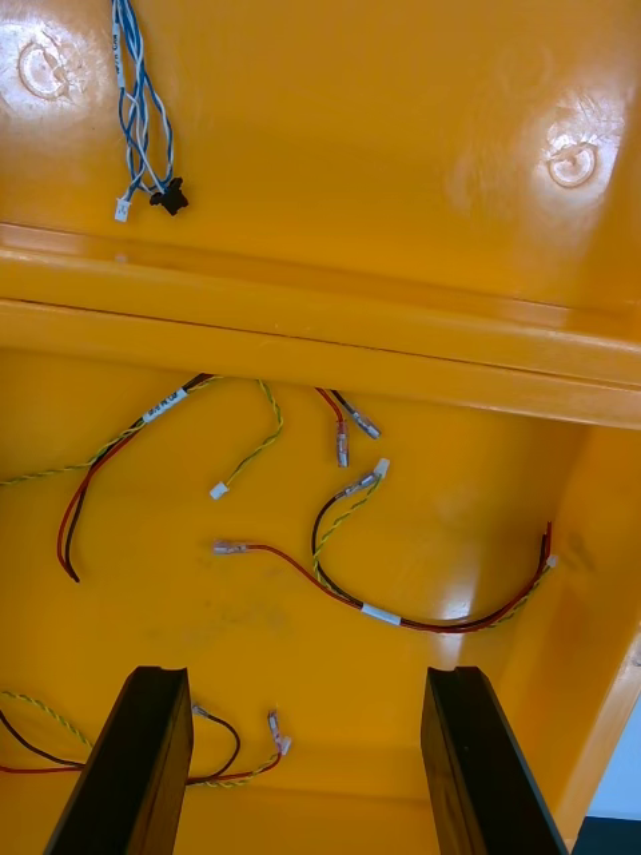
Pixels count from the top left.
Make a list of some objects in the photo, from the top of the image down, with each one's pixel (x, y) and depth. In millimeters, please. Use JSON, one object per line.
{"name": "blue white cable", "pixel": [136, 103], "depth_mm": 196}
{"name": "yellow plastic bin", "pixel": [407, 234], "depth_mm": 217}

